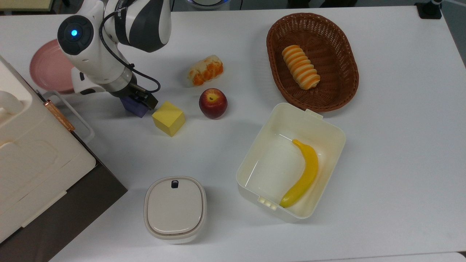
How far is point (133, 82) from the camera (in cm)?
76.7
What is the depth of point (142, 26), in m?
0.610
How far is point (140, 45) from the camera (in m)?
0.638
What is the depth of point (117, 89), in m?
0.720
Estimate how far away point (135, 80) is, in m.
0.779
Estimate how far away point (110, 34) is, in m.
0.638
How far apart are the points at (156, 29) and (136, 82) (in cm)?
20.4
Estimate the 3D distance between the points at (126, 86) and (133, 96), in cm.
8.1
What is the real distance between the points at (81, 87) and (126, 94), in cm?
10.0
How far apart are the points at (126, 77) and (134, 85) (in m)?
0.064
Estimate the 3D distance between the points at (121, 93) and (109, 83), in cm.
7.5
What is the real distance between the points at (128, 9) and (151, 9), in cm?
4.5
